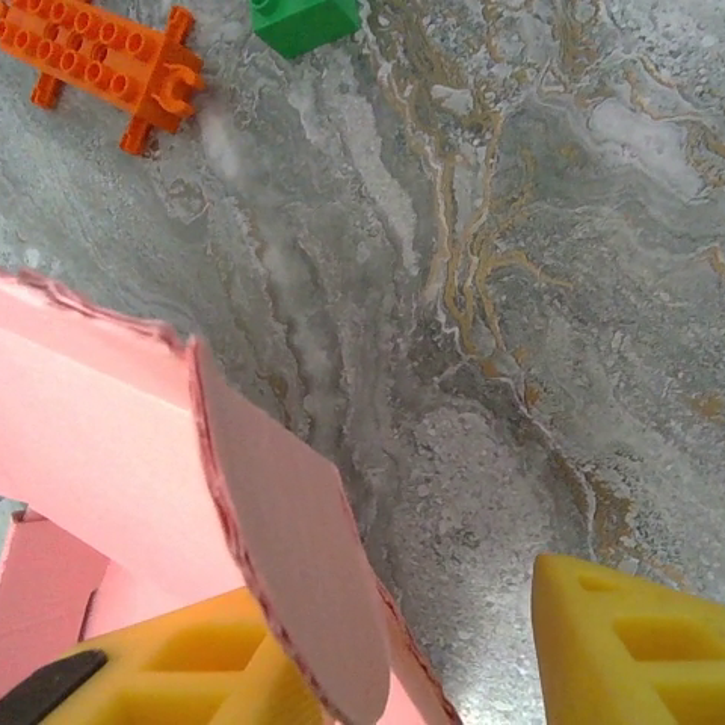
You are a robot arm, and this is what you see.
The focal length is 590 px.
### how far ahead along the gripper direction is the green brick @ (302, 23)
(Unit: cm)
Roughly 16.0 cm.

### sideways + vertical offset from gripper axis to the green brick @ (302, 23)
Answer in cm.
Shift 4.5 cm left and 9.2 cm up.

